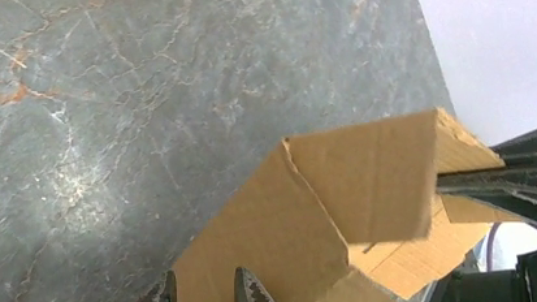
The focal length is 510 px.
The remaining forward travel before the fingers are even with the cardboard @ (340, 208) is 0.017 metres.
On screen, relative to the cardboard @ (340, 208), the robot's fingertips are lower.
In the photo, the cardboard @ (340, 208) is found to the right of the gripper.
